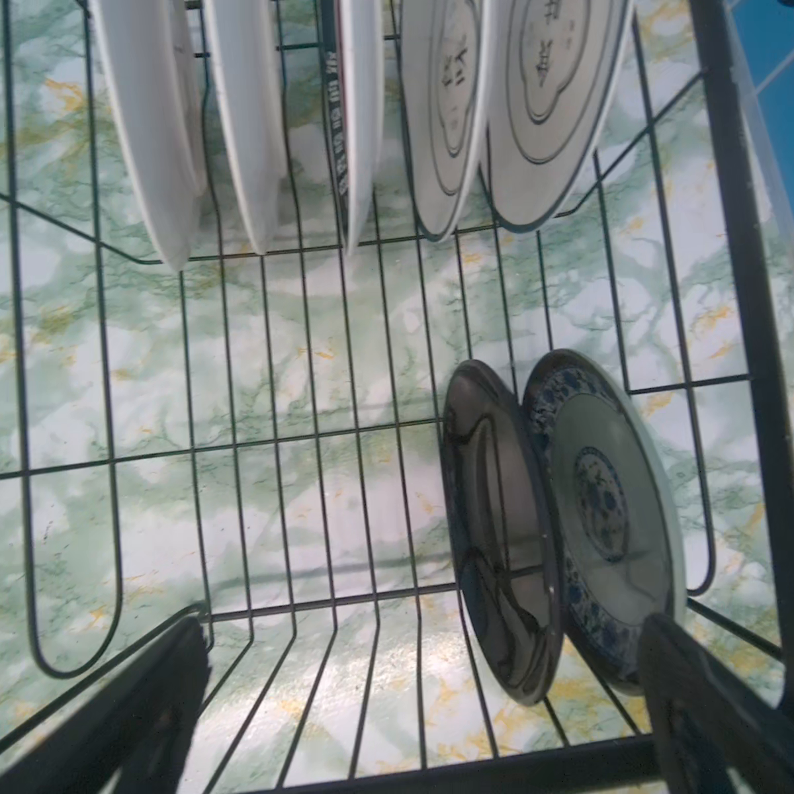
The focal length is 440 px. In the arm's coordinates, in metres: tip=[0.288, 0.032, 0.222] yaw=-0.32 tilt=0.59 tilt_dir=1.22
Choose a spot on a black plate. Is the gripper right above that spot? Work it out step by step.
Black plate: pixel (499, 529)
Where the gripper would land: (405, 509)
Error right in the image ≈ 0.043 m
Error up in the image ≈ 0.003 m
Image right, in the arm's axes = (cos(yaw), sin(yaw)) = (cos(-0.32), sin(-0.32)) = (0.949, -0.315)
Image up, in the arm's axes = (-sin(yaw), cos(yaw)) = (0.315, 0.949)
Move = error right × image right + error up × image up = 0.043 × (0.949, -0.315) + 0.003 × (0.315, 0.949) = (0.042, -0.011) m
Target = tip + move = (0.288, 0.032) + (0.042, -0.011) = (0.330, 0.021) m
Distance to move = √(0.042² + (-0.011)²) = 0.043 m
Lined up (within 0.02 m)? 0.043 ≥ 0.02, so no
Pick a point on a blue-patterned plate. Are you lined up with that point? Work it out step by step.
Blue-patterned plate: pixel (609, 509)
Where the gripper would land: (405, 509)
Error right in the image ≈ 0.090 m
Error up in the image ≈ 0.013 m
Image right, in the arm's axes = (cos(yaw), sin(yaw)) = (cos(-0.32), sin(-0.32)) = (0.949, -0.315)
Image up, in the arm's axes = (-sin(yaw), cos(yaw)) = (0.315, 0.949)
Move = error right × image right + error up × image up = 0.090 × (0.949, -0.315) + 0.013 × (0.315, 0.949) = (0.090, -0.016) m
Target = tip + move = (0.288, 0.032) + (0.090, -0.016) = (0.378, 0.016) m
Distance to move = √(0.090² + (-0.016)²) = 0.091 m
Lined up (within 0.02 m)? 0.091 ≥ 0.02, so no
